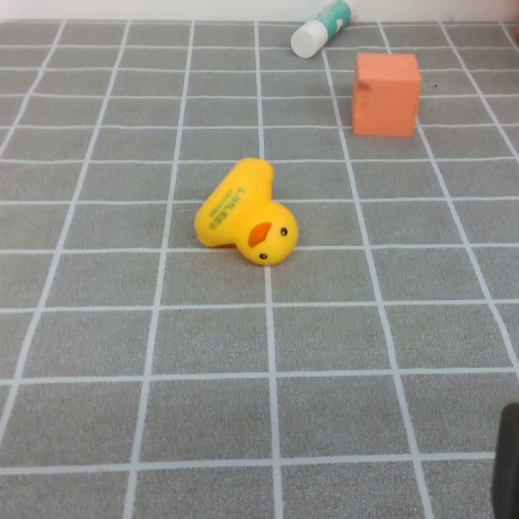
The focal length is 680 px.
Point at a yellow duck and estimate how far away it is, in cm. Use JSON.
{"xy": [239, 214], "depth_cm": 30.7}
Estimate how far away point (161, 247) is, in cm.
33.1
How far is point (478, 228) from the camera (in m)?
0.345
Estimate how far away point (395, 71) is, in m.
0.394
